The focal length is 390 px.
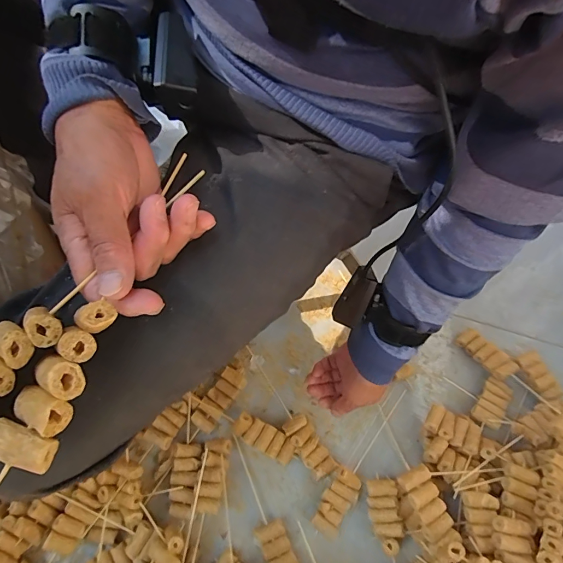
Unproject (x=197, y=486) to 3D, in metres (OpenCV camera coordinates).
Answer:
(-0.113, 0.273, 0.511)

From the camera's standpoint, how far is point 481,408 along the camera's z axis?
2.003 feet

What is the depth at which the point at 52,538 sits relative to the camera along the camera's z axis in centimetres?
44.8

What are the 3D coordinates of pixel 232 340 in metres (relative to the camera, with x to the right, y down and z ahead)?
(-0.038, 0.045, 0.297)

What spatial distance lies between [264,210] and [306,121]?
75 mm

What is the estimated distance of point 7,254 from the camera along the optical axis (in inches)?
15.76

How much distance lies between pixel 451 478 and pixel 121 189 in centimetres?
54.5

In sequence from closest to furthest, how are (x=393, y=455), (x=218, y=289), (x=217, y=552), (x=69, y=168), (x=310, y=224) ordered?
(x=69, y=168), (x=218, y=289), (x=310, y=224), (x=217, y=552), (x=393, y=455)

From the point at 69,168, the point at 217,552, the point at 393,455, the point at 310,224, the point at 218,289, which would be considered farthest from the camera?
the point at 393,455

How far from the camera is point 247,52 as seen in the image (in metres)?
0.28

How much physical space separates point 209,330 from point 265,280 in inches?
2.18

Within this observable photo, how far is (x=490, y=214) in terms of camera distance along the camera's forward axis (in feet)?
1.00

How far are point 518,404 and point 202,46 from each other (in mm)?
665

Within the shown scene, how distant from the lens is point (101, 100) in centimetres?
24.4

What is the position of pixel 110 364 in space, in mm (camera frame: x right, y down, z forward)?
(-110, 53, 241)

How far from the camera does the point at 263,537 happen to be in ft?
1.67

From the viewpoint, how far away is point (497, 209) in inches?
11.67

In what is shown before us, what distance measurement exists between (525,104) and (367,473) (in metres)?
0.52

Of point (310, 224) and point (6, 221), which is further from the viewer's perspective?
point (6, 221)

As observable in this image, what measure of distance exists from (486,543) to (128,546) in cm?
43.9

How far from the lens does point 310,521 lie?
0.52 m

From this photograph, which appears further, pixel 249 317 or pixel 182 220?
pixel 249 317
